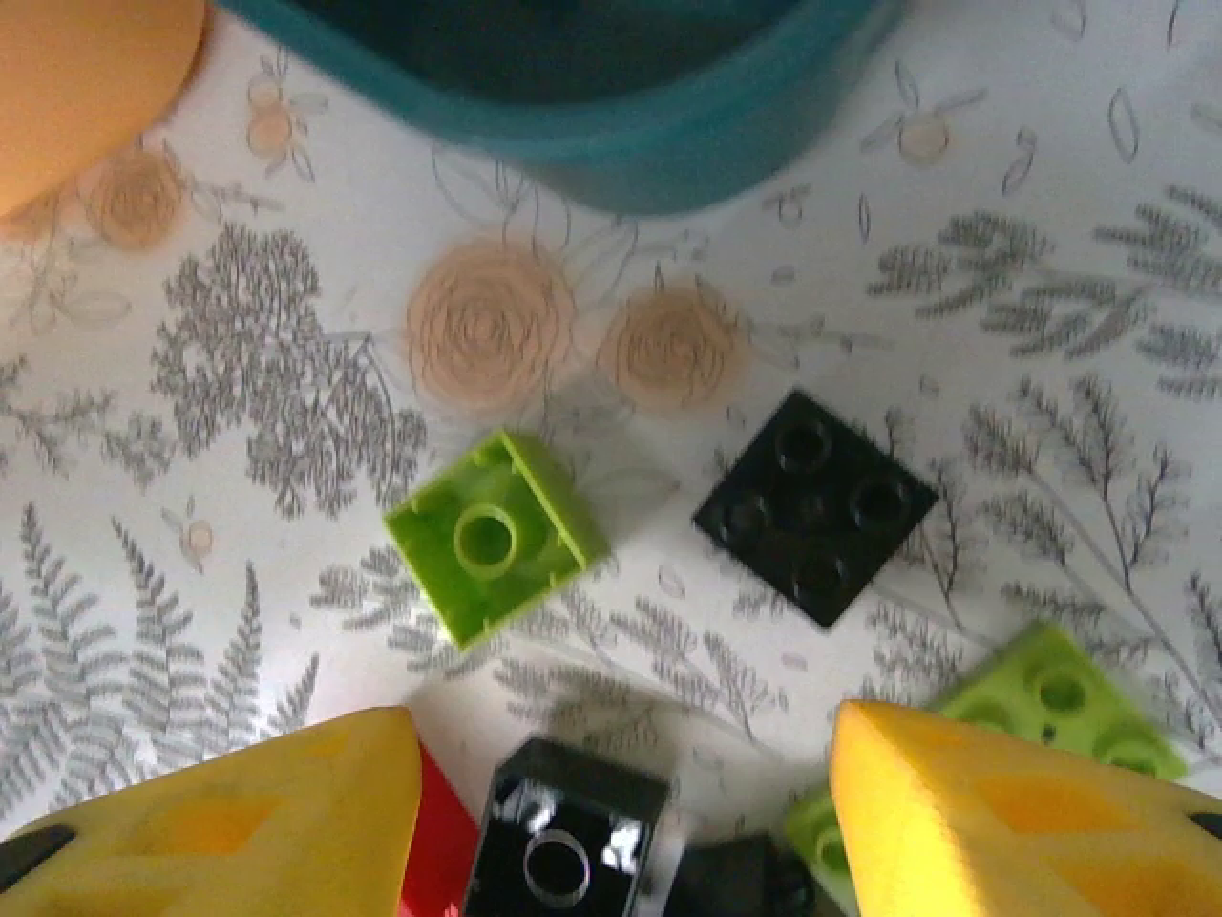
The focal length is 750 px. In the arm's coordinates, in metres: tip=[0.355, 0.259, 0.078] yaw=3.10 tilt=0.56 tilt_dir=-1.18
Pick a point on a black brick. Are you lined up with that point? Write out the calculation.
Black brick: pixel (814, 501)
Going straight down, the gripper lands at: (700, 649)
Offset right in the image ≈ 0.024 m
Offset up in the image ≈ 0.030 m
Image right, in the arm's axes = (cos(yaw), sin(yaw)) = (cos(3.10), sin(3.10)) = (-0.999, 0.042)
Image up, in the arm's axes = (-sin(yaw), cos(yaw)) = (-0.042, -0.999)
Move = offset right * image right + offset up * image up = 0.024 * (-0.999, 0.042) + 0.030 * (-0.042, -0.999) = (-0.025, -0.029) m
Target = tip + move = (0.355, 0.259) + (-0.025, -0.029) = (0.330, 0.230) m
Length of the move = sqrt((-0.025)^2 + (-0.029)^2) = 0.038 m
Lined up (within 0.02 m)? 0.038 >= 0.02, so no
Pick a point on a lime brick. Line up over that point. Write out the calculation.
Lime brick: pixel (497, 535)
Going straight down, the gripper lands at: (700, 649)
Offset right in the image ≈ -0.037 m
Offset up in the image ≈ 0.023 m
Image right, in the arm's axes = (cos(yaw), sin(yaw)) = (cos(3.10), sin(3.10)) = (-0.999, 0.042)
Image up, in the arm's axes = (-sin(yaw), cos(yaw)) = (-0.042, -0.999)
Move = offset right * image right + offset up * image up = -0.037 * (-0.999, 0.042) + 0.023 * (-0.042, -0.999) = (0.036, -0.025) m
Target = tip + move = (0.355, 0.259) + (0.036, -0.025) = (0.391, 0.234) m
Length of the move = sqrt(0.036^2 + (-0.025)^2) = 0.044 m
Lined up before moving (within 0.02 m)? 0.044 >= 0.02, so no
